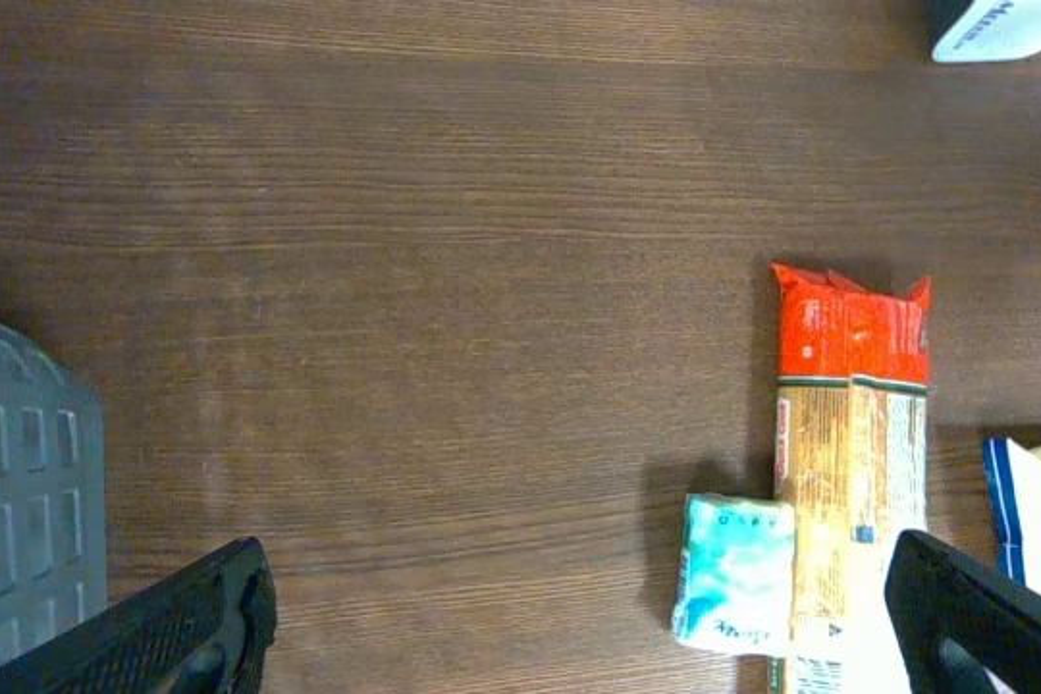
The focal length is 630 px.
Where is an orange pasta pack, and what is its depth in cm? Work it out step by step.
Position in the image: (854, 344)
Edge pixels: (776, 479), (925, 481)
Apparent size = √((925 − 776)² + (481 − 479)²) = 149 px
Actual size ≈ 7.7 cm
Depth = focal length × actual size / apparent size = 630 × 7.7 / 149 = 32.6 cm
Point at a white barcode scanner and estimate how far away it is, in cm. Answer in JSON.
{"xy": [982, 29], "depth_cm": 37.0}
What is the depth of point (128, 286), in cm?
30.4
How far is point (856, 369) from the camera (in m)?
0.329
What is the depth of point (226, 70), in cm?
32.4
